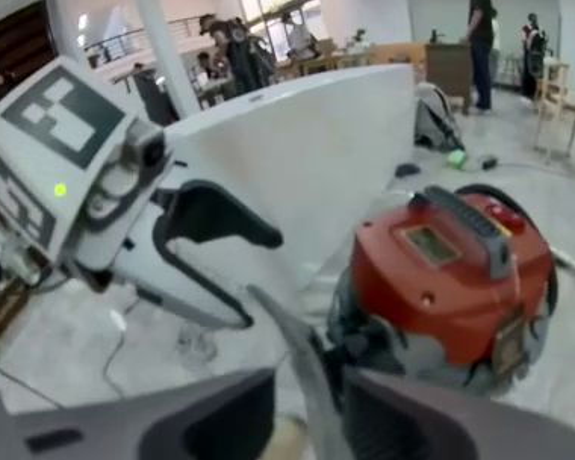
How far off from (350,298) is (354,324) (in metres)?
0.034

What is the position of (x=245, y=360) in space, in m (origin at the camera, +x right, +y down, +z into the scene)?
(-0.129, 0.384, 0.600)

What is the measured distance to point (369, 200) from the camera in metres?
1.014

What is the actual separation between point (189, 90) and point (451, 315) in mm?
3421

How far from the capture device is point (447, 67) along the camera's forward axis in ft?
5.970

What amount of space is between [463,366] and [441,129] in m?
1.662

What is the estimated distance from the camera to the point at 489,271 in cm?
16.1

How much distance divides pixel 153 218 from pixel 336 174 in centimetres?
69.4

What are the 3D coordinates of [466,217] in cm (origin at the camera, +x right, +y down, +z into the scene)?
(17.5, -1.7, 18.7)

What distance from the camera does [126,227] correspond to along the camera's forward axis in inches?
4.66

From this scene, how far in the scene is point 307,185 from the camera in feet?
2.140

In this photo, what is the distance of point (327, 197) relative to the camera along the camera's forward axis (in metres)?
0.742

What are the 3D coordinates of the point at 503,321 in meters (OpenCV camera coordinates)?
(0.200, 0.079, 0.147)

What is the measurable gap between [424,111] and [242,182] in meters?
1.503

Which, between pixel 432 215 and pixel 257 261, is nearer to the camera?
pixel 432 215

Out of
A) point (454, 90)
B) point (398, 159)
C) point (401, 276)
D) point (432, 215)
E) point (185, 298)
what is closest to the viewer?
point (185, 298)

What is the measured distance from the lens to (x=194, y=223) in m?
0.184

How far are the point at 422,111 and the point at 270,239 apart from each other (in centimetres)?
169.1

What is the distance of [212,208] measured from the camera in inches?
7.19

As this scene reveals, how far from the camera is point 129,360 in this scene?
2.247ft

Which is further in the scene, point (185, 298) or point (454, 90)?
point (454, 90)

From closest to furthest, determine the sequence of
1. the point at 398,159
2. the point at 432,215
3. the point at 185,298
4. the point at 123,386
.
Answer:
the point at 185,298
the point at 432,215
the point at 123,386
the point at 398,159

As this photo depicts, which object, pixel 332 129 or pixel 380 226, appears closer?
pixel 380 226
